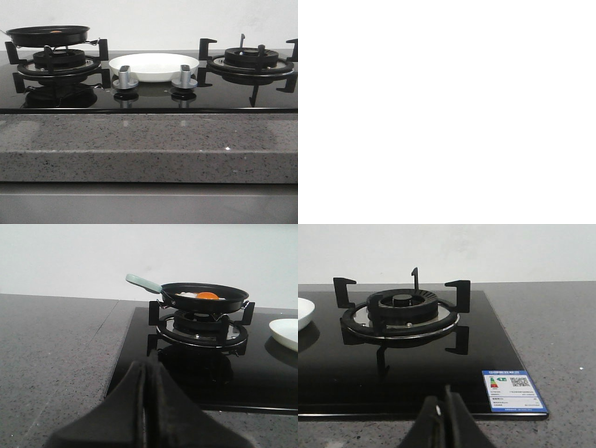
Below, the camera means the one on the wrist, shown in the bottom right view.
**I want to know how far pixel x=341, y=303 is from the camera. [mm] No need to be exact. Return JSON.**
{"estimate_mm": 466}

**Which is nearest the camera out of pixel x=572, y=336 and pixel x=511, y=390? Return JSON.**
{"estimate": "pixel x=511, y=390"}

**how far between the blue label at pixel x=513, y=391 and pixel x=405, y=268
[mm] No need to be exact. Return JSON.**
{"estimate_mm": 504}

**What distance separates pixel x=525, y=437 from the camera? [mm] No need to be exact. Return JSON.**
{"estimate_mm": 222}

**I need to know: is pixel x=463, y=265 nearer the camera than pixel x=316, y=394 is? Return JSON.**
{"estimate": false}

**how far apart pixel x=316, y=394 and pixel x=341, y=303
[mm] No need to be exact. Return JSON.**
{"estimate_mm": 237}

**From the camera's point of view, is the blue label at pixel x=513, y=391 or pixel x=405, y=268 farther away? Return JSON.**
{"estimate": "pixel x=405, y=268"}

